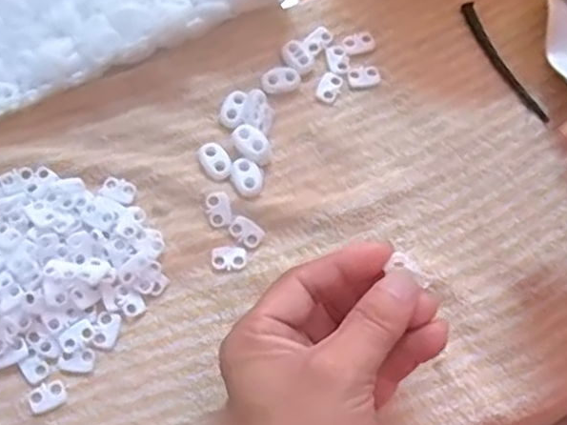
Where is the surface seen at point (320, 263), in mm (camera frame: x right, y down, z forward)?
(16, 23, 300)

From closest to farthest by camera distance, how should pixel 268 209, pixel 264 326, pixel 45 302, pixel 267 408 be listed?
pixel 267 408 < pixel 264 326 < pixel 45 302 < pixel 268 209

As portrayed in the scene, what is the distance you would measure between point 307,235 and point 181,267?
6.9 cm

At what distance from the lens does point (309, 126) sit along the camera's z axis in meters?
0.383

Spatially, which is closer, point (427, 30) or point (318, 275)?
point (318, 275)

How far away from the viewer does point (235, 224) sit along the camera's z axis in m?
0.359

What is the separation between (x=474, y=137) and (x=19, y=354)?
27.3cm

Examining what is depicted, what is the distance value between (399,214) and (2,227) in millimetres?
214

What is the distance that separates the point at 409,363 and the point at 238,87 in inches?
7.17

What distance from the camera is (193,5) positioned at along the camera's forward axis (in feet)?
1.222

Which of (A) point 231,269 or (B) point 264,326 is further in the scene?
(A) point 231,269

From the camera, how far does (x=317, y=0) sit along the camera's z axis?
41.2 centimetres

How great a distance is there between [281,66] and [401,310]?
17.5 centimetres

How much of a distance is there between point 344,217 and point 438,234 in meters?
0.052

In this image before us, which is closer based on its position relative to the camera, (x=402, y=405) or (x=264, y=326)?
(x=264, y=326)

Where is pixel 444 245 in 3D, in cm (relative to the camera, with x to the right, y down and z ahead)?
(8.5, 1.8, 36.8)

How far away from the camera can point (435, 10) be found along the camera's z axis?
417 millimetres

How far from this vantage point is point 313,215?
363mm

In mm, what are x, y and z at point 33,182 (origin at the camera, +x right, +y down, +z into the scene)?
(-137, -16, 354)

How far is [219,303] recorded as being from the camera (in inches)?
13.58

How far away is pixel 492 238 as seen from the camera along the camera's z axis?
372 mm

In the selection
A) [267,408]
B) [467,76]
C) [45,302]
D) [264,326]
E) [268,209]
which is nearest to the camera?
[267,408]

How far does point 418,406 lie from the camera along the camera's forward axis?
0.338m
